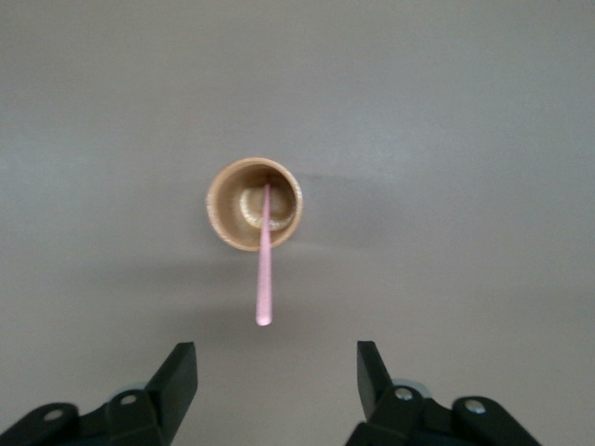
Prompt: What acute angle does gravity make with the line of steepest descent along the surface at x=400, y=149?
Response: about 90 degrees

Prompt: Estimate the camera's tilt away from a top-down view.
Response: about 4 degrees

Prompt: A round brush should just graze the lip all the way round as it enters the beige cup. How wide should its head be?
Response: about 7.3 cm

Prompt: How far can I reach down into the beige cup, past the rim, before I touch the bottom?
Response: about 11.9 cm

